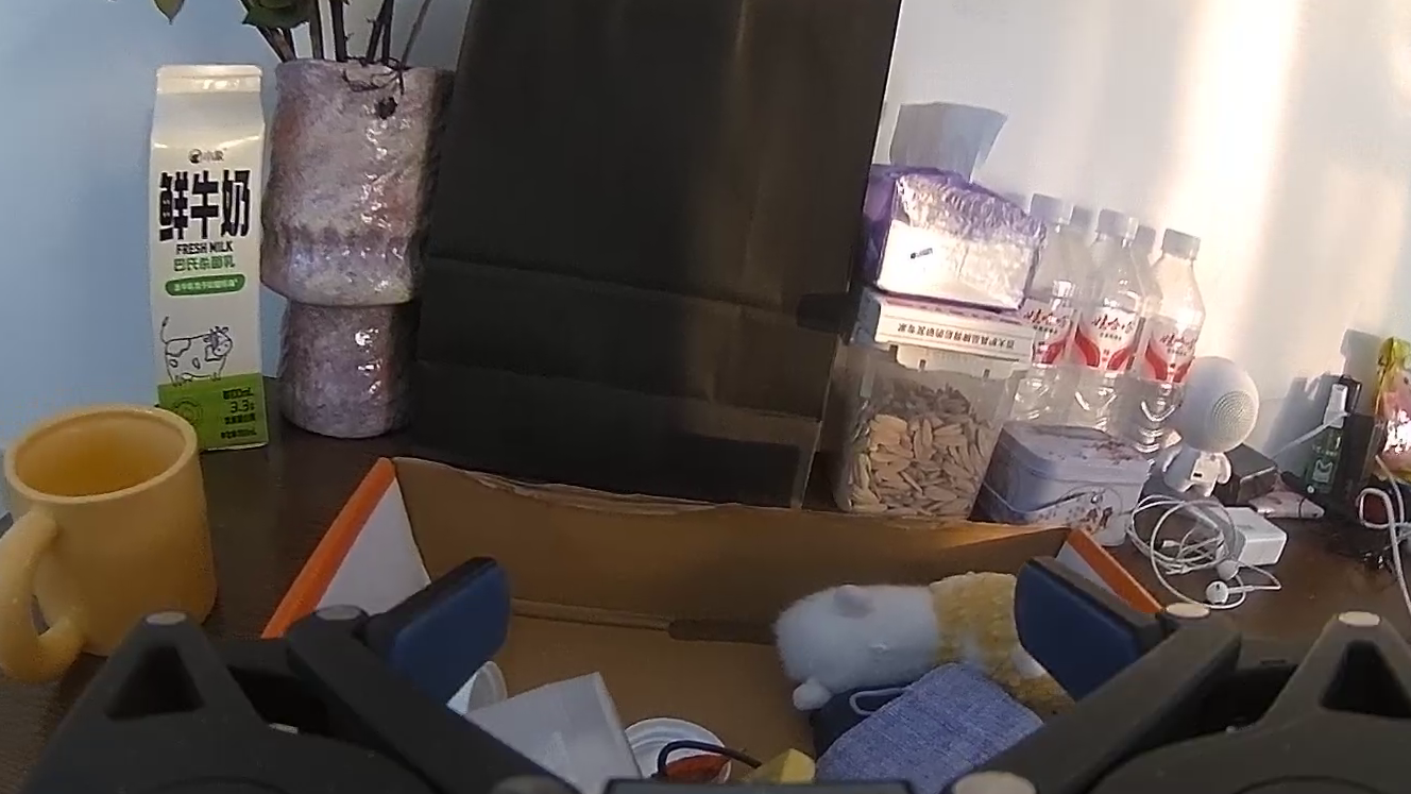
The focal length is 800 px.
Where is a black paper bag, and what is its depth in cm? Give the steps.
Location: (660, 141)
Endpoints: (436, 183), (852, 259)
Size in the image = √((852 - 436)² + (259 - 183)²) = 423 px
True size ≈ 25.1 cm
Distance = focal length · true size / size in the image = 800 · 25.1 / 423 = 47.5 cm
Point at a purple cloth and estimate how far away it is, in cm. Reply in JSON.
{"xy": [949, 722], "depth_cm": 25.5}
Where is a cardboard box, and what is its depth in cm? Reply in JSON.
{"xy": [665, 597], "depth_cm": 34.8}
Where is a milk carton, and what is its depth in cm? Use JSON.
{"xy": [205, 141], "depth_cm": 35.3}
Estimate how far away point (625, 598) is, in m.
0.346
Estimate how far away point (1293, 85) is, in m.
0.576
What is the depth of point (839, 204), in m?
0.451
